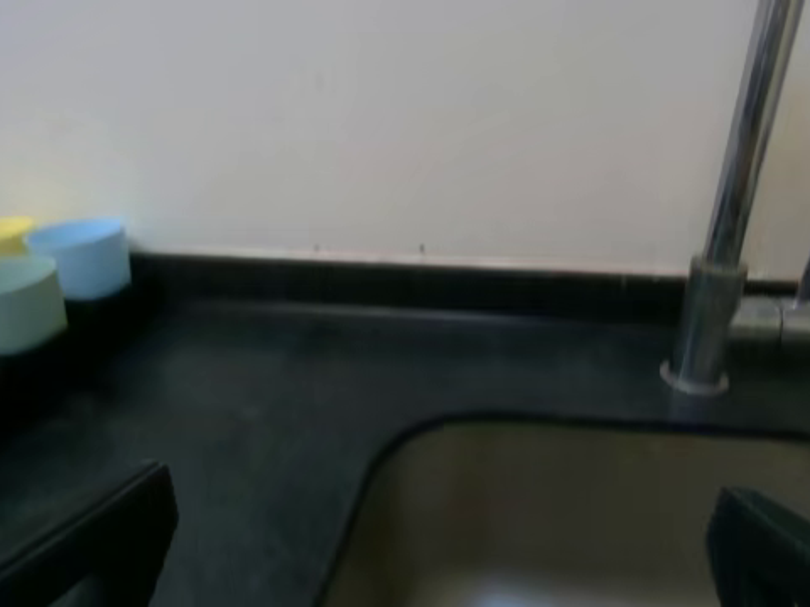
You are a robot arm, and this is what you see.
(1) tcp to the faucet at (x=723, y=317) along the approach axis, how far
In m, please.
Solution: about 0.269 metres
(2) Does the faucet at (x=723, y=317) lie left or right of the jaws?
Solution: right
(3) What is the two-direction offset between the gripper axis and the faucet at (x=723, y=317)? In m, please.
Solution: right 0.191 metres and down 0.111 metres
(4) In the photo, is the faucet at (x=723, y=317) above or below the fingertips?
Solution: above
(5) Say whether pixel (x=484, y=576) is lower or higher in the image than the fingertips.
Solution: lower
